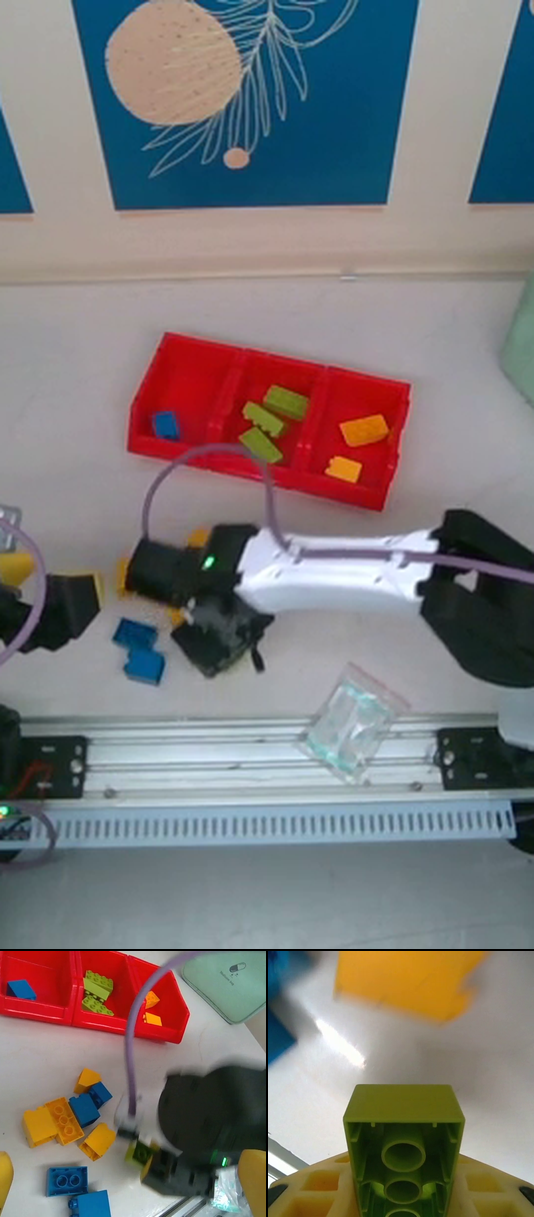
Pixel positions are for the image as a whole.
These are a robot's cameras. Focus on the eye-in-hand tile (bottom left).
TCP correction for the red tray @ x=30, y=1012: Left: 14.8cm, up: 1.1cm
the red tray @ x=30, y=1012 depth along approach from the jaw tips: 30.0cm
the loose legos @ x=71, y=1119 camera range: 31.4cm
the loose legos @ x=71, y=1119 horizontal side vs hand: Left
